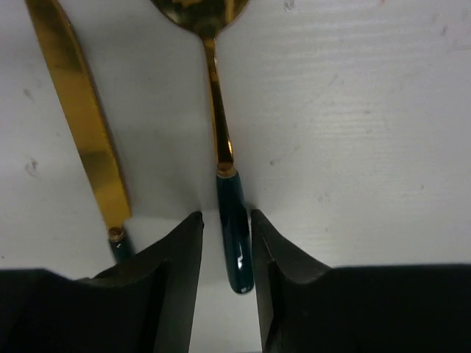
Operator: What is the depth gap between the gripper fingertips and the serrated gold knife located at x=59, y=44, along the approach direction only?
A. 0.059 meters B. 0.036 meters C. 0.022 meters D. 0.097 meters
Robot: C
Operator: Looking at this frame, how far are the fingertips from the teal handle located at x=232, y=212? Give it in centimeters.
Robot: 1.0 centimeters
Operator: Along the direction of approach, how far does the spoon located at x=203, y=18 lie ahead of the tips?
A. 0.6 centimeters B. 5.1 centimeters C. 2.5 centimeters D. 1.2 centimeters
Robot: C
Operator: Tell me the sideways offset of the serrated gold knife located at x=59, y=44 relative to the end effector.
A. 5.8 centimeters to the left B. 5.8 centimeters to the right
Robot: A
